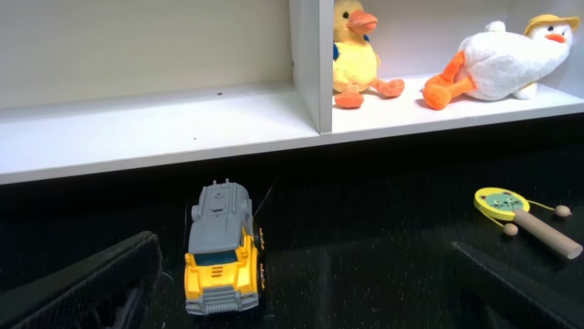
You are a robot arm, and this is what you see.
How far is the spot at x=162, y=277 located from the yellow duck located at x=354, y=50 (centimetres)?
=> 32.0 centimetres
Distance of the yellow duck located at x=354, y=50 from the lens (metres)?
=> 0.349 metres
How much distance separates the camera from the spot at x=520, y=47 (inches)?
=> 12.2 inches
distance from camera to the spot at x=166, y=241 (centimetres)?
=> 31.8 centimetres
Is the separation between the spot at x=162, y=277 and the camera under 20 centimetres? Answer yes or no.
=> no
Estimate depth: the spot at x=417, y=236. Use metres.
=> 0.299 metres
